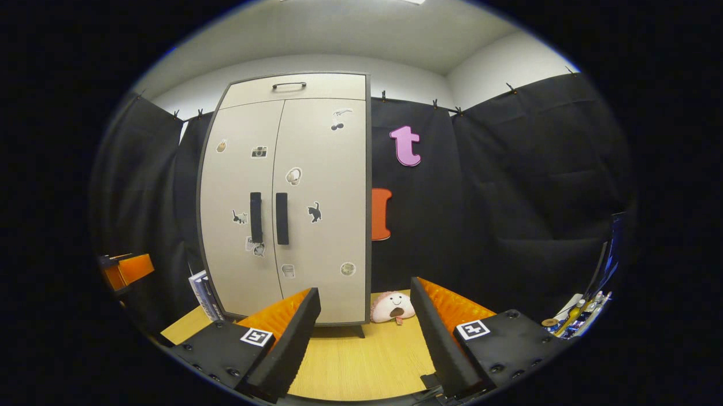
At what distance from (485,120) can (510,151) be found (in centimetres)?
29.6

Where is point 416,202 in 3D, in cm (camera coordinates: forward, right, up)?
(112.8, 34.6, 0.5)

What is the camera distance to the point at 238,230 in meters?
0.49

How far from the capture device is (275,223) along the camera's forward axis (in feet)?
1.60

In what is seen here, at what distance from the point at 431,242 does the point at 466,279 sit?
1.322ft

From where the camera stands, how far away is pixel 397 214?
110.5 centimetres

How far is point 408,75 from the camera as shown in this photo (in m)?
1.38

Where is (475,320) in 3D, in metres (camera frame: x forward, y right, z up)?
(0.073, 0.069, -0.079)

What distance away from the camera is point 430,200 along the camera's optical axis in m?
1.15

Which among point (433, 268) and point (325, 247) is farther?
point (433, 268)

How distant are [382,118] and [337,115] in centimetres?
75.1

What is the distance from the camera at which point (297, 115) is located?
0.49 metres

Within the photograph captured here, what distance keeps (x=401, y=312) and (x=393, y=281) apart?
0.43m

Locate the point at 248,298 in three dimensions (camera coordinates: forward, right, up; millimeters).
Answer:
(485, -403, -381)

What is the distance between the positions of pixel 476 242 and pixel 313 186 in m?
1.04

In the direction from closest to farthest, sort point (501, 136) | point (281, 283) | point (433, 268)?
point (281, 283) < point (501, 136) < point (433, 268)

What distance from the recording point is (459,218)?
115.1cm

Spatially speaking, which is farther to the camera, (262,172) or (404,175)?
(404,175)

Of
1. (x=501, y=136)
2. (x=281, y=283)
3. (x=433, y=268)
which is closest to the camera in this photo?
(x=281, y=283)

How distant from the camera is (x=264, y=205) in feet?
1.59

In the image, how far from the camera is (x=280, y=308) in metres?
0.10

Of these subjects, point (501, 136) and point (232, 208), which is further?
point (501, 136)

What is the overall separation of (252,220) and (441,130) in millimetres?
1338
